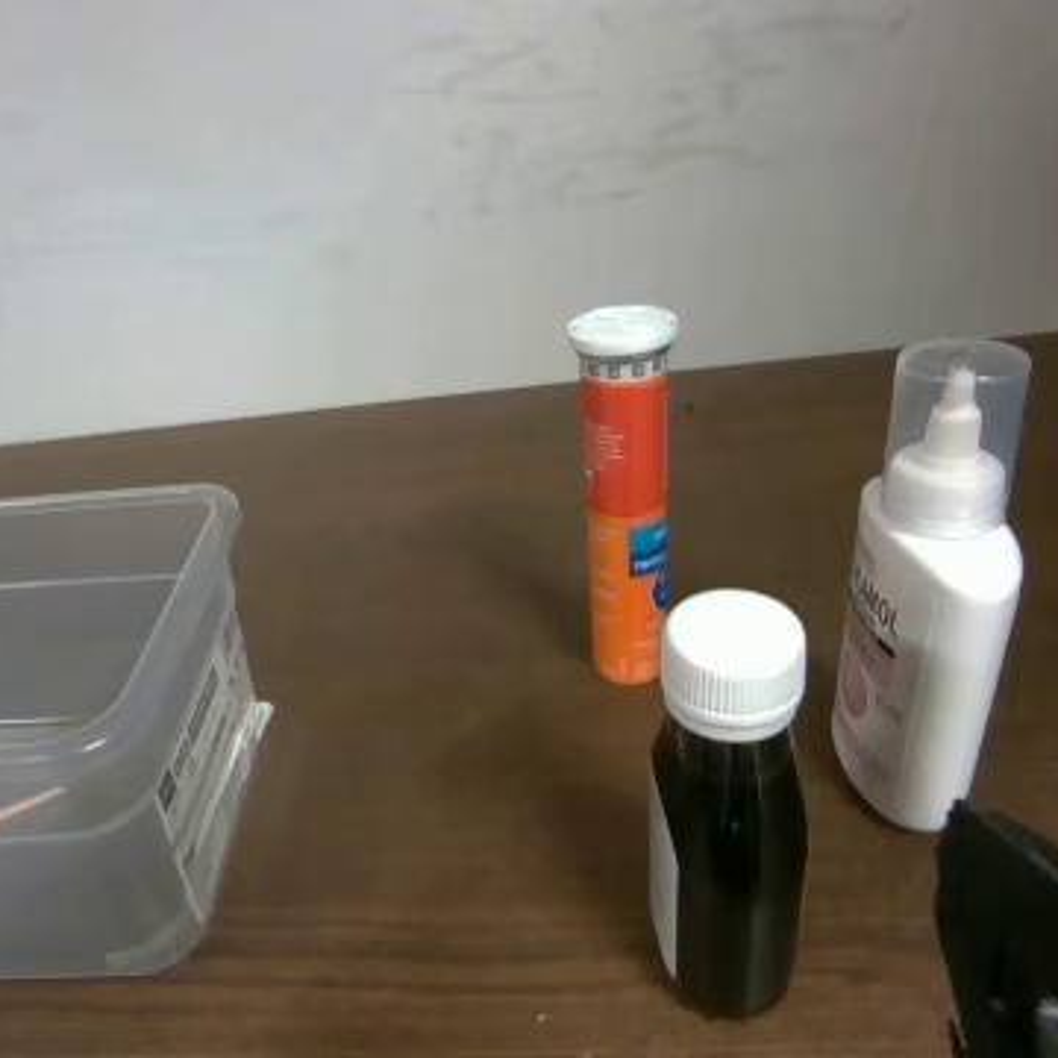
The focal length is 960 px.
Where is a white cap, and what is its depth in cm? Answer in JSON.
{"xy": [736, 656], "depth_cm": 20.0}
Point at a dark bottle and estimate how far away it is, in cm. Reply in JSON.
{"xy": [727, 824], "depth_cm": 21.4}
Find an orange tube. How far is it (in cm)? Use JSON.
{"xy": [618, 336], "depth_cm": 29.4}
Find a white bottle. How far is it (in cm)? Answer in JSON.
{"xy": [936, 574], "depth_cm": 24.0}
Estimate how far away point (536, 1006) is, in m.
0.257
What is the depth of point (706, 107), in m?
0.538
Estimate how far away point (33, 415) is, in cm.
65.8
